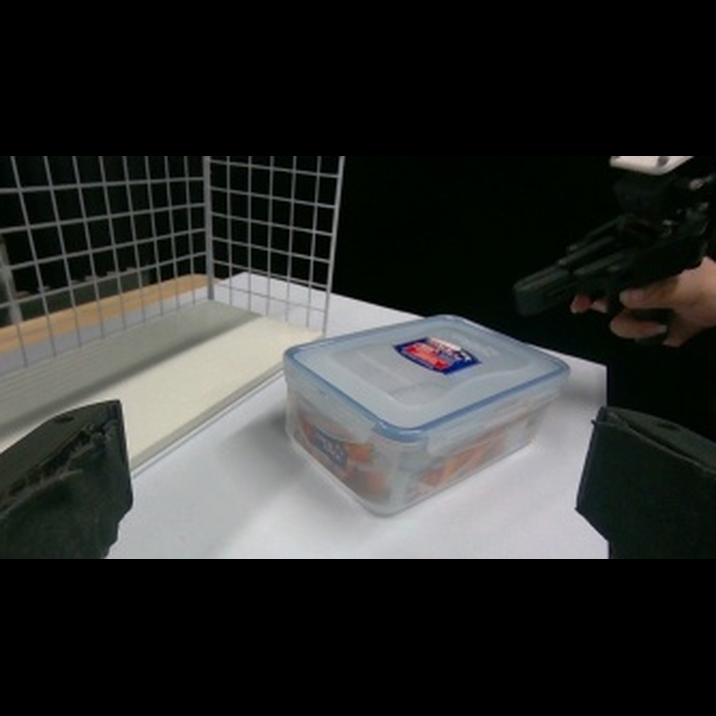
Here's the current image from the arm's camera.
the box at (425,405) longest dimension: 20 centimetres
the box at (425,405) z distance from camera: 28 centimetres
